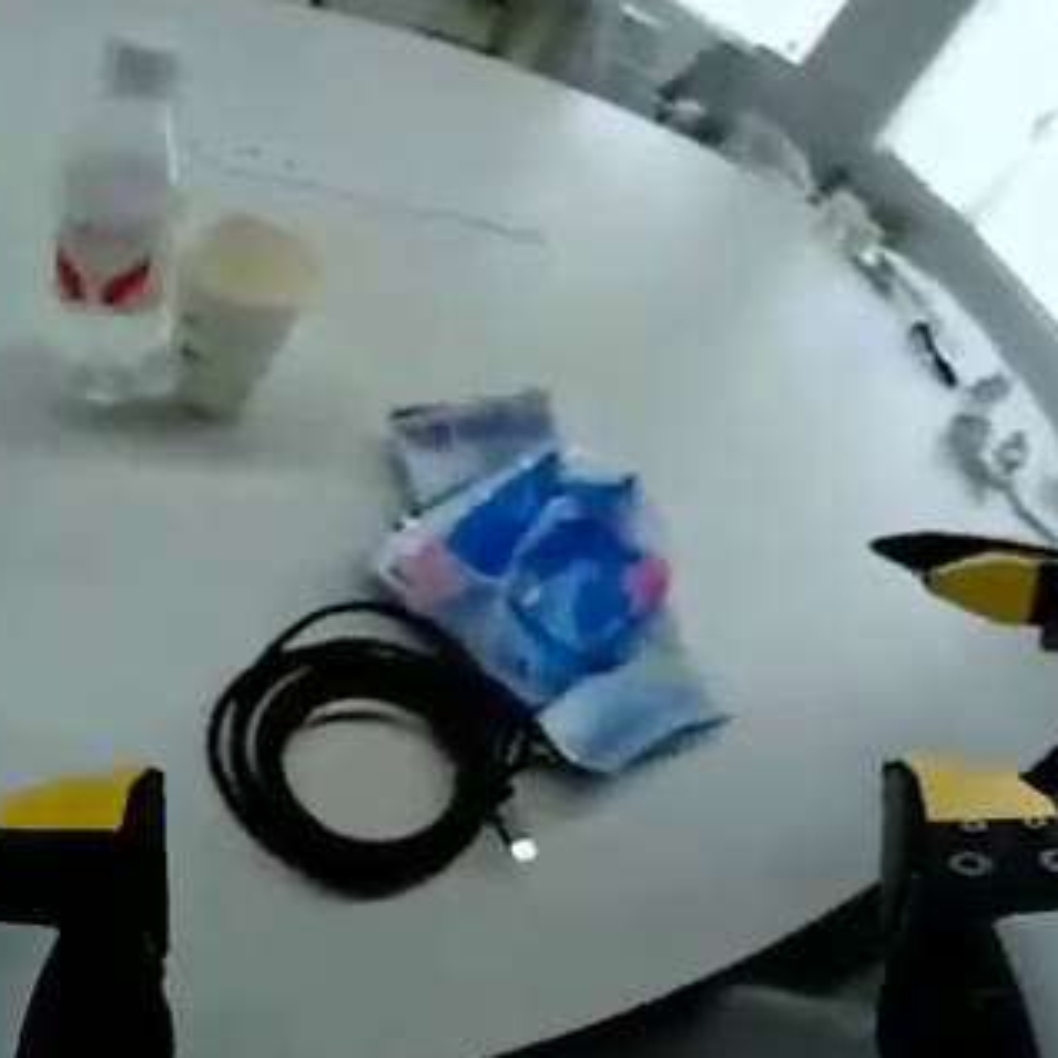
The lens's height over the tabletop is 26.8 centimetres.
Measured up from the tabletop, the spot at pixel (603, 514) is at 3.7 centimetres.
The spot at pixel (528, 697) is 2.9 centimetres above the tabletop.
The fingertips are 15.3 centimetres off the tabletop.
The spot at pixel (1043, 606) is 17.9 centimetres above the tabletop.
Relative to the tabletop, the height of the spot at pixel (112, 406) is 0.0 centimetres.
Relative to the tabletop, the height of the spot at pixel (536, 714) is 2.0 centimetres.
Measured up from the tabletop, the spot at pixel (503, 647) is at 3.6 centimetres.
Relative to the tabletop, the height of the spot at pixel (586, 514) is 3.8 centimetres.
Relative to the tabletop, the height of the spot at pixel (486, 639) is 3.6 centimetres.
